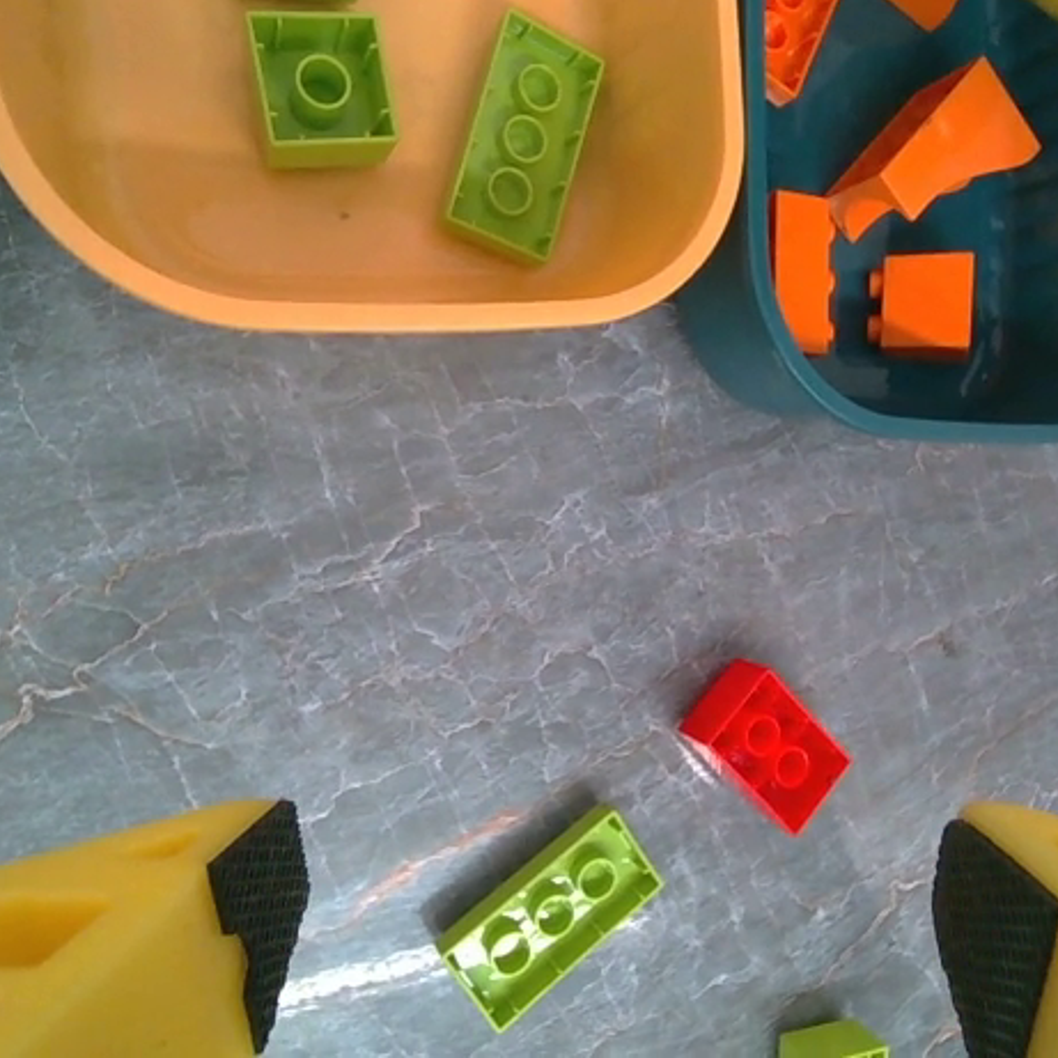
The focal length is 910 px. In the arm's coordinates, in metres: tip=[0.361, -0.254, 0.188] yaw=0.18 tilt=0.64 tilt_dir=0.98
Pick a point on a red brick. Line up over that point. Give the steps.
Red brick: at (767, 744)
Going straight down, the gripper lands at: (338, 635)
Gap right in the picture: about 0.127 m
Gap up in the picture: about -0.041 m
Picture right, in the arm's axes = (cos(yaw), sin(yaw)) = (cos(0.18), sin(0.18)) = (0.984, 0.179)
Picture up, in the arm's axes = (-sin(yaw), cos(yaw)) = (-0.179, 0.984)
Move = gap right * picture right + gap up * picture up = 0.127 * (0.984, 0.179) + (-0.041) * (-0.179, 0.984) = (0.132, -0.018) m
Goal = tip + move = (0.361, -0.254) + (0.132, -0.018) = (0.493, -0.272) m
Distance to move = sqrt(0.132^2 + (-0.018)^2) = 0.133 m
Already lined up (within 0.02 m)? 0.133 >= 0.02, so no
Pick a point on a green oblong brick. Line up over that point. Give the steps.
Green oblong brick: at (549, 916)
Going straight down, the gripper lands at: (338, 635)
Gap right in the picture: about 0.059 m
Gap up in the picture: about -0.088 m
Picture right, in the arm's axes = (cos(yaw), sin(yaw)) = (cos(0.18), sin(0.18)) = (0.984, 0.179)
Picture up, in the arm's axes = (-sin(yaw), cos(yaw)) = (-0.179, 0.984)
Move = gap right * picture right + gap up * picture up = 0.059 * (0.984, 0.179) + (-0.088) * (-0.179, 0.984) = (0.074, -0.076) m
Goal = tip + move = (0.361, -0.254) + (0.074, -0.076) = (0.435, -0.330) m
Distance to move = sqrt(0.074^2 + (-0.076)^2) = 0.106 m
Already lined up (within 0.02 m)? 0.106 >= 0.02, so no
